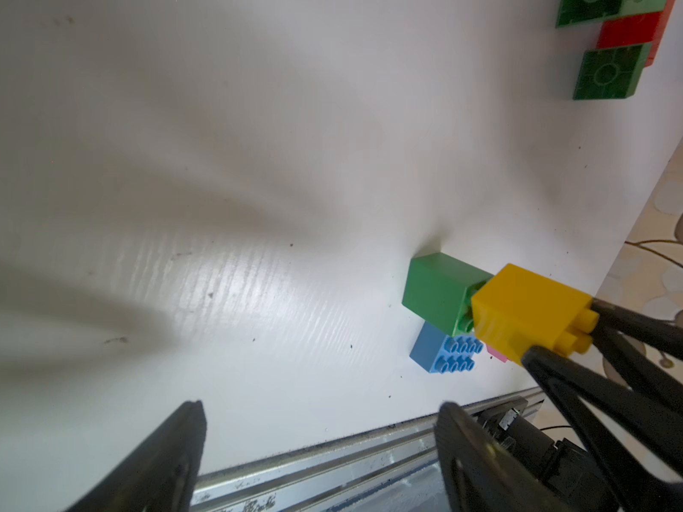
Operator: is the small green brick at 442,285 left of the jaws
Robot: no
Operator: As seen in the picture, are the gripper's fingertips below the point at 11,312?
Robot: yes
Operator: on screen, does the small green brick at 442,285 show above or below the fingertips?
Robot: above
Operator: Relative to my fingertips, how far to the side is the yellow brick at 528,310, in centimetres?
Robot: right: 10.4 cm
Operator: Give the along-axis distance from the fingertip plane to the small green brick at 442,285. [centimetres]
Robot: 7.7 cm
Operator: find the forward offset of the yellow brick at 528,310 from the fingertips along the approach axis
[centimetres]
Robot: 5.3 cm
